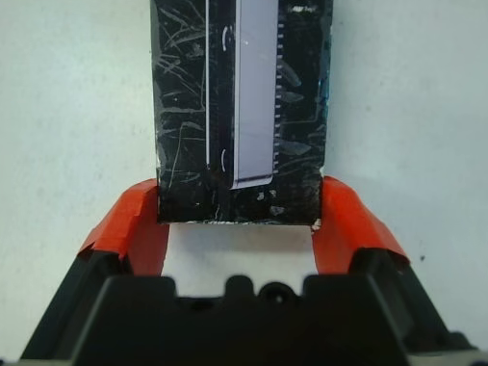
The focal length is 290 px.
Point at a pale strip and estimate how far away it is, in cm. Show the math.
Location: (255, 86)
Edges: (235, 79), (275, 79)
Size in pixels = 275 − 235 = 40 px
True size ≈ 1.3 cm
Distance from the camera = focal length × true size / size in pixels = 290 × 1.3 / 40 = 9.4 cm
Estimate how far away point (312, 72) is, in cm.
9.5
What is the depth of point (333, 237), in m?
0.092
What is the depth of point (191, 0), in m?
0.093
